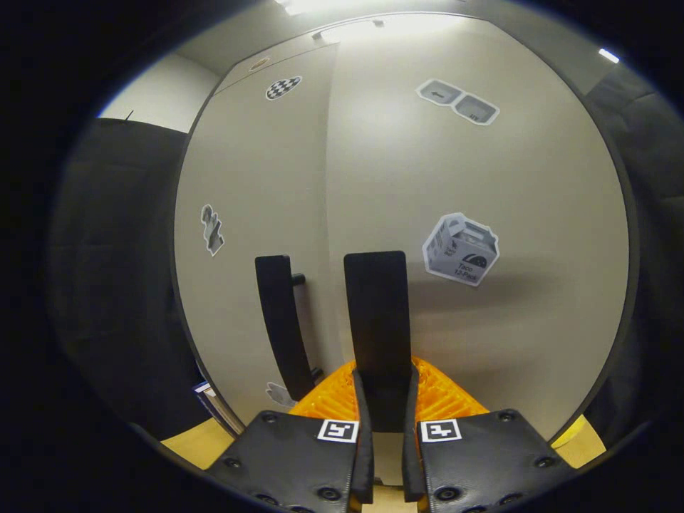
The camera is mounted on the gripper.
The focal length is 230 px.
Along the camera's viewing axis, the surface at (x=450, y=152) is 125mm out.
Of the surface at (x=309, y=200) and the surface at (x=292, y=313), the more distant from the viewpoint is the surface at (x=309, y=200).
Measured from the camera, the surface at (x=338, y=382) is 104mm away.
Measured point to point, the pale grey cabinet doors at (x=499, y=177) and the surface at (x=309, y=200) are 135mm apart.
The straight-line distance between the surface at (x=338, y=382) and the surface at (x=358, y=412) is 30mm.
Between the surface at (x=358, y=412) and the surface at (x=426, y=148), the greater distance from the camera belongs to the surface at (x=426, y=148).
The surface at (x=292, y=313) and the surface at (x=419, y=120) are 176mm apart.
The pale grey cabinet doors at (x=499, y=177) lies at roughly 113mm from the camera.
